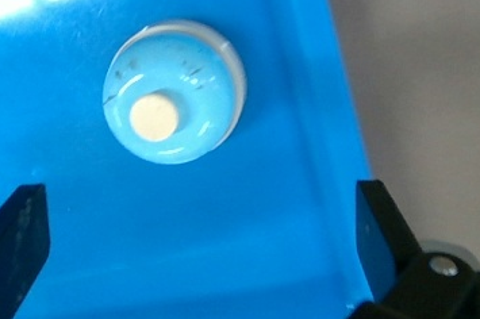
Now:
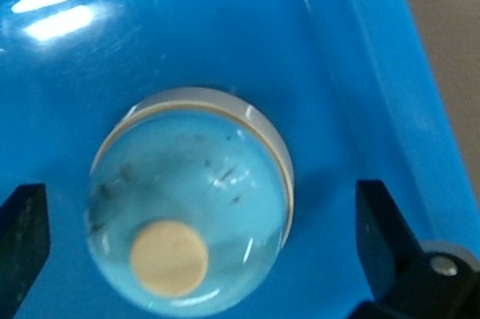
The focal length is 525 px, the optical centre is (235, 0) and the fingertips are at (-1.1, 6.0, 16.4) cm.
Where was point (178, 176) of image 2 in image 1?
[165, 69]
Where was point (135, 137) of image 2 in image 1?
[141, 44]
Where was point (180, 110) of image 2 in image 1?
[171, 31]
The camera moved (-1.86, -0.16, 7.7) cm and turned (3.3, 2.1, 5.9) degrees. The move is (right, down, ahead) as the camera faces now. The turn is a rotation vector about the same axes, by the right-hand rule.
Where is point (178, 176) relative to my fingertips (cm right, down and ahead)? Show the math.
Same point in image 1: (165, 69)
Lens distortion: small
Without the rotation = (165, 69) rotated by (-3.3, -2.1, -5.9) degrees = (154, 108)
Parallax in y = 108 - 176 = -68 px
Pixels from centre = 108 - 0 = 108 px
Depth = (focal length * move down - pixels from centre * move ahead) / parallax = (525 * (-0.16) - 108 * 7.7) / (-68) = (-84 - 831.6) / (-68) = -915.6 / (-68) = 13.5 cm
Right of the camera = (x - centre x) * depth / focal length = (178 - 235) * 13.5 / 525 = -1.5 cm
Down from the camera = (y - centre y) * depth / focal length = (176 - 0) * 13.5 / 525 = 4.5 cm
From the fingertips = (right, down, depth) - fingertips = (-1.5, 4.5, 13.5) - (-1.1, 6.0, 16.4) = (-0.4, -1.5, -2.9) cm
Between the fingers? maybe
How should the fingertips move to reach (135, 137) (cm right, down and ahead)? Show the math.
Same point in image 1: (141, 44)
Lens distortion: small
Without the rotation = (141, 44) rotated by (-3.3, -2.1, -5.9) degrees = (127, 86)
Parallax in y = 86 - 137 = -51 px
Pixels from centre = 86 - 0 = 86 px
Depth = (focal length * move down - pixels from centre * move ahead) / parallax = (525 * (-0.16) - 86 * 7.7) / (-51) = (-84 - 662.2) / (-51) = -746.2 / (-51) = 14.6 cm
Right of the camera = (x - centre x) * depth / focal length = (135 - 235) * 14.6 / 525 = -2.8 cm
Down from the camera = (y - centre y) * depth / focal length = (137 - 0) * 14.6 / 525 = 3.8 cm
From the fingertips = (right, down, depth) - fingertips = (-2.8, 3.8, 14.6) - (-1.1, 6.0, 16.4) = (-1.7, -2.2, -1.8) cm
Between the fingers? no
